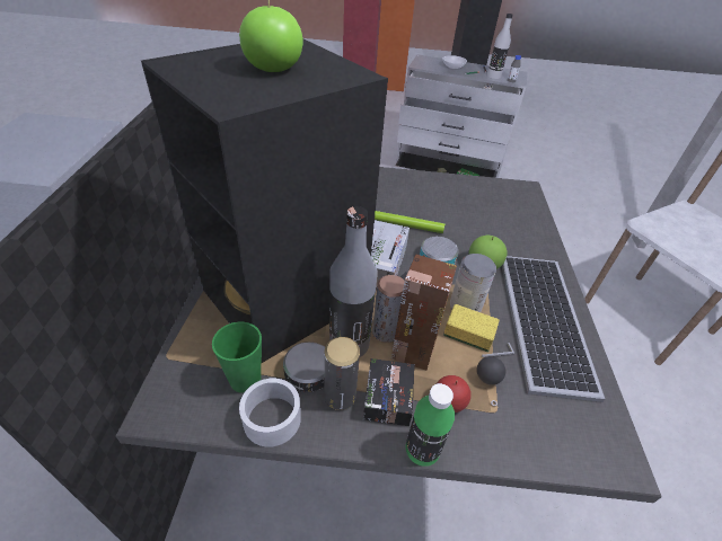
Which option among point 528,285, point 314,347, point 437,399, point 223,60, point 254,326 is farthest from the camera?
point 528,285

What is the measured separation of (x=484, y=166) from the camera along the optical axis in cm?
266.1

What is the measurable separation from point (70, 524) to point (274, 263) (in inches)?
47.78

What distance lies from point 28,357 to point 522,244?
1.016m

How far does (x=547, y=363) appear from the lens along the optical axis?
80.1 centimetres

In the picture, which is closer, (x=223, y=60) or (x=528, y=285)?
(x=223, y=60)

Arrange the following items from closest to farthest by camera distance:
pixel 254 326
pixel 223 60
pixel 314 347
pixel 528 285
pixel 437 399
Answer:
1. pixel 437 399
2. pixel 223 60
3. pixel 254 326
4. pixel 314 347
5. pixel 528 285

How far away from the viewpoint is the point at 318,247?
706 millimetres

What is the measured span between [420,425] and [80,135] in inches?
80.80

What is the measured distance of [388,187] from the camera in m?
1.230

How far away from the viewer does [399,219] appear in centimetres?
108.7

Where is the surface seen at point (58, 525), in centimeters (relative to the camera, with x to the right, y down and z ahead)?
(-88.1, 74.3, 127.9)

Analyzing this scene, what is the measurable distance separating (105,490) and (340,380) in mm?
654

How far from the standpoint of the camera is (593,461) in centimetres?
69.0

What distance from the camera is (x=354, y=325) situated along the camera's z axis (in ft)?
2.412

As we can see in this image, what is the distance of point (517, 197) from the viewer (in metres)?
1.229

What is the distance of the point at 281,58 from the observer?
0.556 metres

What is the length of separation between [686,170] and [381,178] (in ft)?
5.537

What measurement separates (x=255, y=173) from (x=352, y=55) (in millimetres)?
1694

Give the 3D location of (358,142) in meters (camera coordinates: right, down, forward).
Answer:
(-0.004, -0.184, 0.631)

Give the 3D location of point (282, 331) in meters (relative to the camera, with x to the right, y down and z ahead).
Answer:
(-0.138, 0.108, 0.773)

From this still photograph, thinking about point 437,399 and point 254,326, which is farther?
point 254,326
